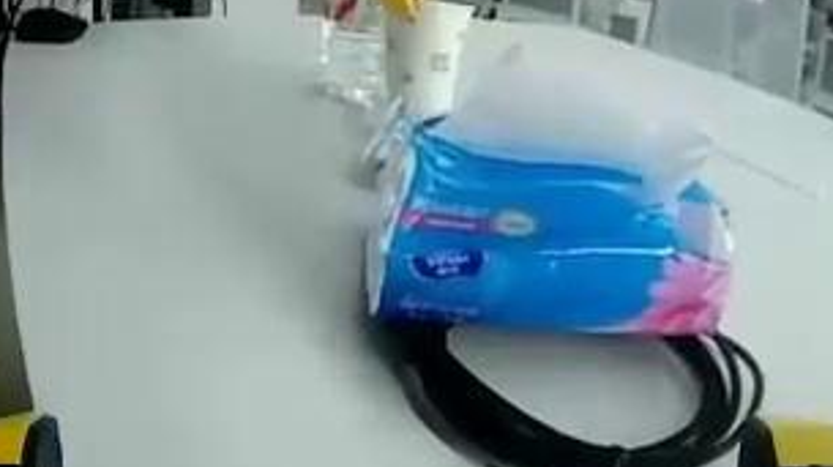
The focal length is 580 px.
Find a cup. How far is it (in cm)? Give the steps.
Pixel: (424, 50)
Endpoints: (389, 52), (456, 66)
Apparent size = sqrt((456 - 389)**2 + (66 - 52)**2) = 68 px
True size ~ 5.2 cm
Depth = focal length * true size / apparent size = 580 * 5.2 / 68 = 44.4 cm
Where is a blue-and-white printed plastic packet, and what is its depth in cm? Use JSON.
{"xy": [544, 211], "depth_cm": 21.2}
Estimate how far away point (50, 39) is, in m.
0.586
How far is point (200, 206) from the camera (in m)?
0.290
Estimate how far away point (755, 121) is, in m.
0.670
